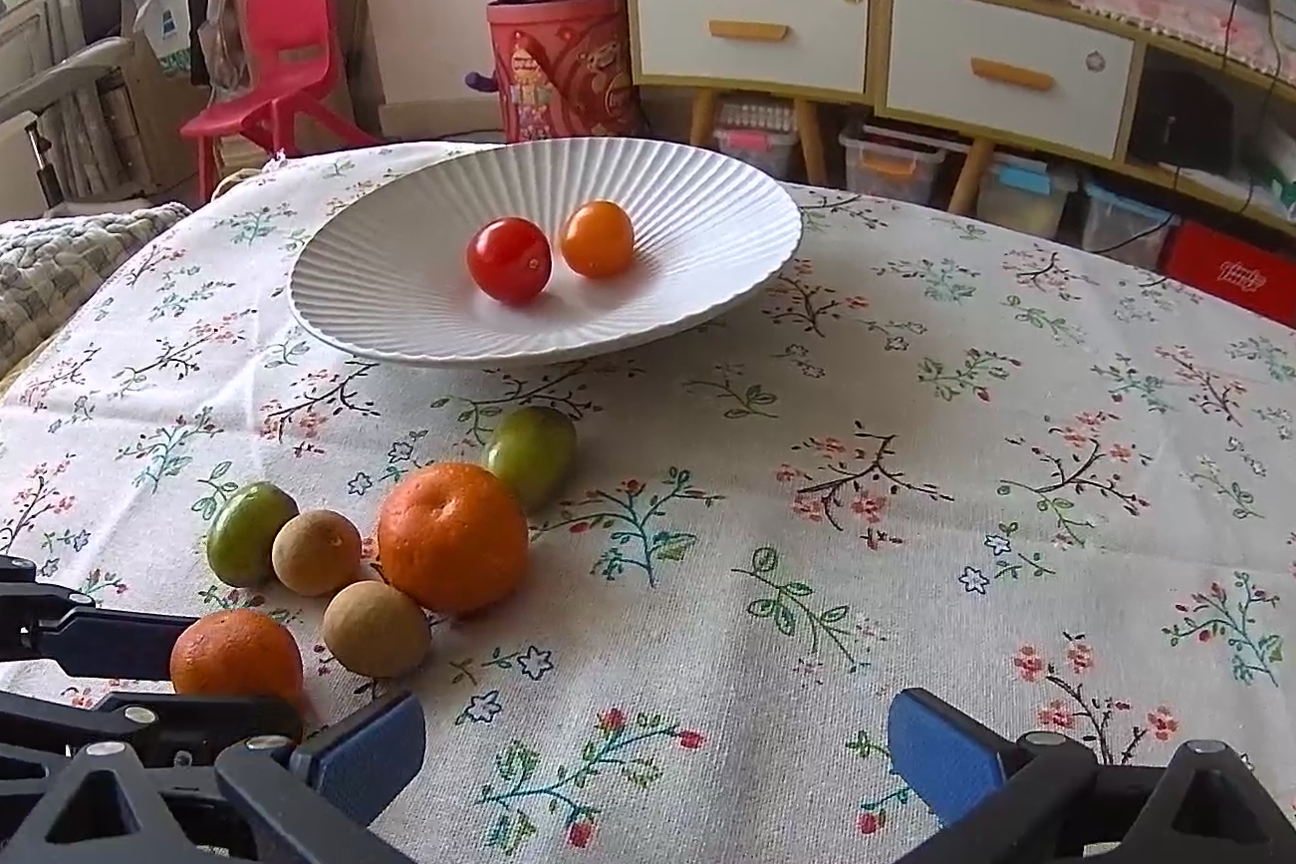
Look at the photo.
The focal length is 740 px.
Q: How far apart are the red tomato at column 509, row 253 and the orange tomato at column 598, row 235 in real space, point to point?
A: ~4.0cm
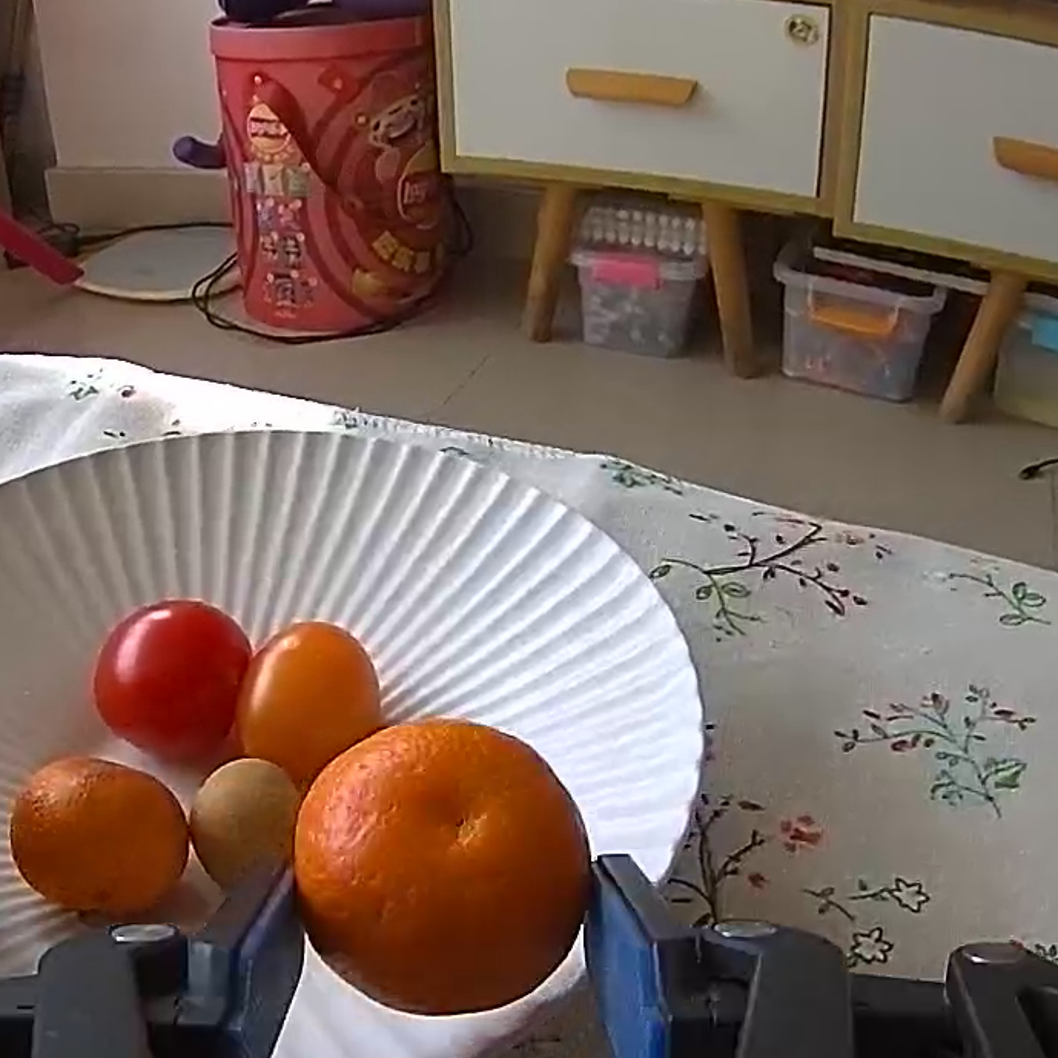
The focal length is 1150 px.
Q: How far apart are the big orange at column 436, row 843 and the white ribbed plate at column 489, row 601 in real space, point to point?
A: ~14.7cm
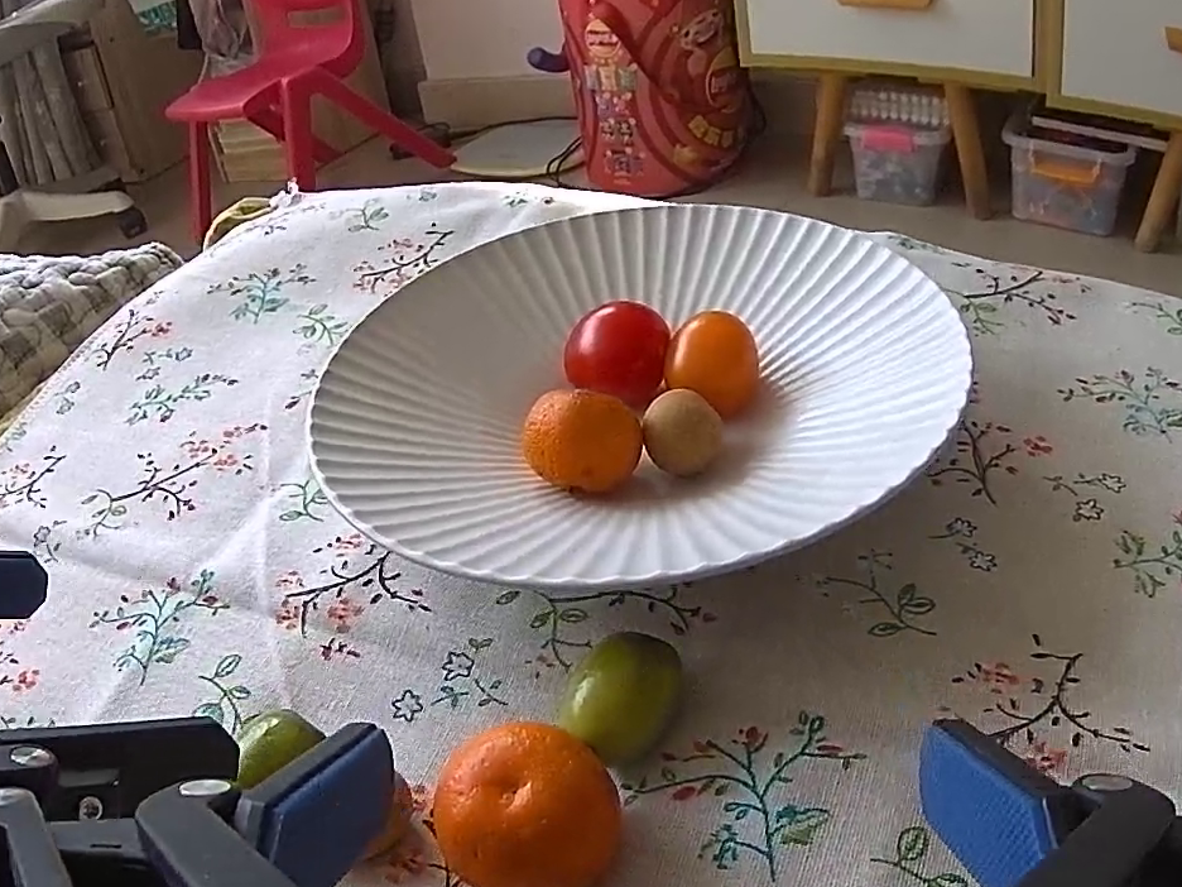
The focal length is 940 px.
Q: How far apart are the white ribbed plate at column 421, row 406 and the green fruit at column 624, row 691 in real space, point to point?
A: ~13.9cm
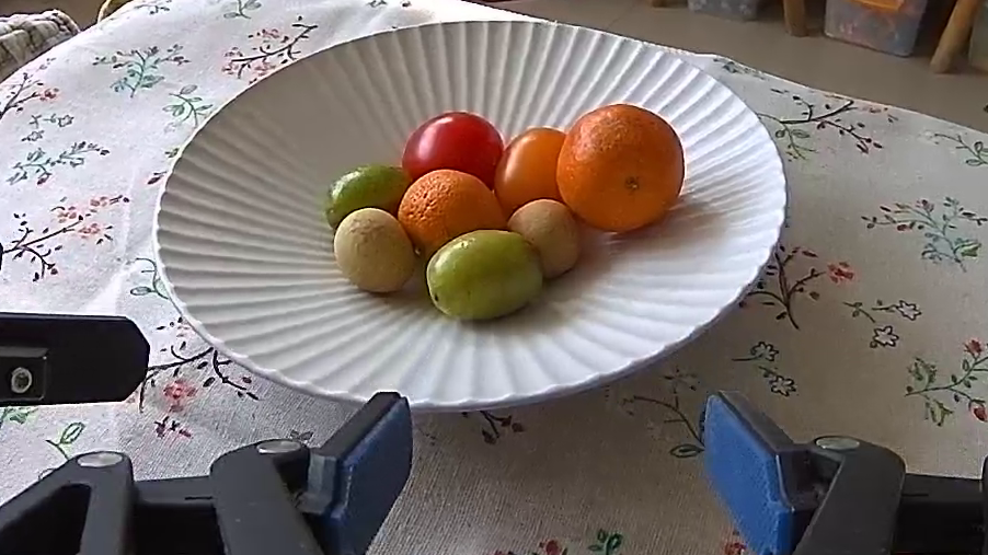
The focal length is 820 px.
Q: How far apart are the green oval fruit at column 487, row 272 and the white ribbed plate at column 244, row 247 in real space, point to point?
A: ~8.4cm
